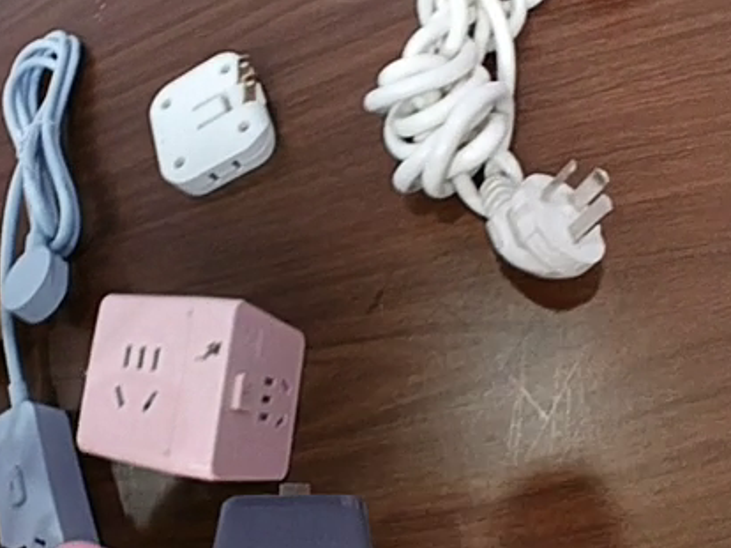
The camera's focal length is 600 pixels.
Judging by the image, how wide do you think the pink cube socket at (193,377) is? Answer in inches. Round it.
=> 3 inches
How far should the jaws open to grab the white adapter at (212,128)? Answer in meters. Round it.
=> 0.06 meters
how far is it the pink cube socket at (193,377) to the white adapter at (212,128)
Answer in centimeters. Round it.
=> 13 centimeters
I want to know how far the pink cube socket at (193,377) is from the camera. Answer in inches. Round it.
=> 7 inches
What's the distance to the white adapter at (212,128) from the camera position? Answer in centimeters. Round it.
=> 27 centimeters
